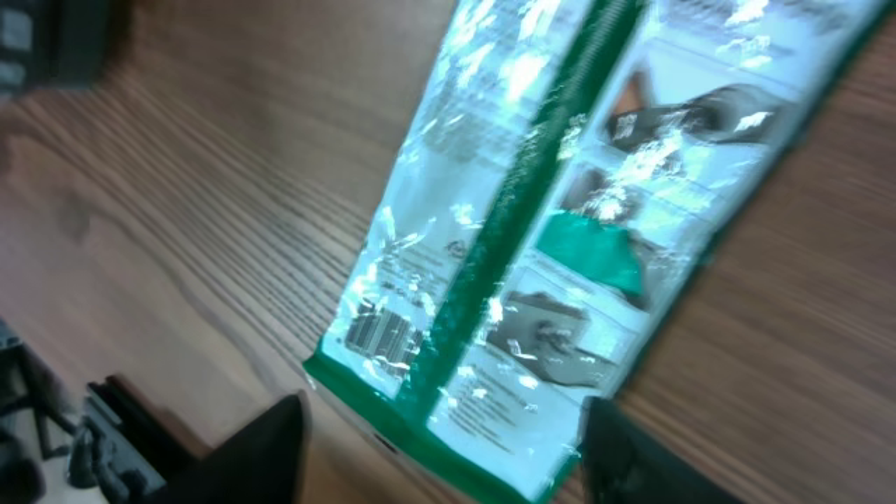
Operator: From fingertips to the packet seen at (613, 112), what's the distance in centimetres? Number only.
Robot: 13
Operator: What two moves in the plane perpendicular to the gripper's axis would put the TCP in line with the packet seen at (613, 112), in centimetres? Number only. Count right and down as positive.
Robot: 6, -5
